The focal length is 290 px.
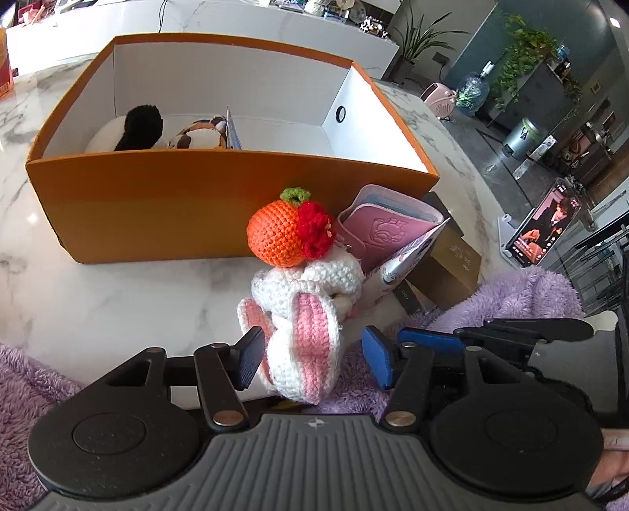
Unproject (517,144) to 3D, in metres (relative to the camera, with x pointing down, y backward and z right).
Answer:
(-0.973, -1.836, 1.662)

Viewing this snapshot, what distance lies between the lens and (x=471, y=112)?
1899mm

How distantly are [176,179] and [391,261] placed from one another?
137 mm

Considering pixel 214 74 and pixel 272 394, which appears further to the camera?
pixel 214 74

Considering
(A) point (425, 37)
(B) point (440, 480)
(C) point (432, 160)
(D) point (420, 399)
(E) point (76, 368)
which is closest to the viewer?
(B) point (440, 480)

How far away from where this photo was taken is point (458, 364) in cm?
8.4

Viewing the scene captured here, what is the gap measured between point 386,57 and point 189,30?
1.156m

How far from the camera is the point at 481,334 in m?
0.162

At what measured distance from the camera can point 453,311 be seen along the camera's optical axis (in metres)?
0.223

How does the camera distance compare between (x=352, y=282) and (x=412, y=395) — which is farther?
(x=352, y=282)

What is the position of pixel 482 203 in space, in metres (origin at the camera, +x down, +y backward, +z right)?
(-0.103, -0.439, 0.287)

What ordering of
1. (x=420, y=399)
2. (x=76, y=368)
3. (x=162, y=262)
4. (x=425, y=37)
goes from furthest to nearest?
(x=425, y=37) > (x=162, y=262) > (x=76, y=368) > (x=420, y=399)

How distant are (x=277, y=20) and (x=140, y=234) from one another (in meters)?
1.556

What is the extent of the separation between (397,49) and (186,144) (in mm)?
1815

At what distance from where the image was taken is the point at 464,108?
1877mm

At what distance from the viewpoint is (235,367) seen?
9.6 centimetres

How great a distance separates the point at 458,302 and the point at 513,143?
2442mm

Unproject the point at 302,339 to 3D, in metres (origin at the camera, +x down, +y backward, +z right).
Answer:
(0.043, -0.161, -0.007)

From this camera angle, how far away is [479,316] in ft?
0.651

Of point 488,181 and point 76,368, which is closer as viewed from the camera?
point 76,368

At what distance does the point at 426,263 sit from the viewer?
0.225m

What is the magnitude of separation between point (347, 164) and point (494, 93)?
2.548 m

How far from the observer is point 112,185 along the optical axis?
126 mm
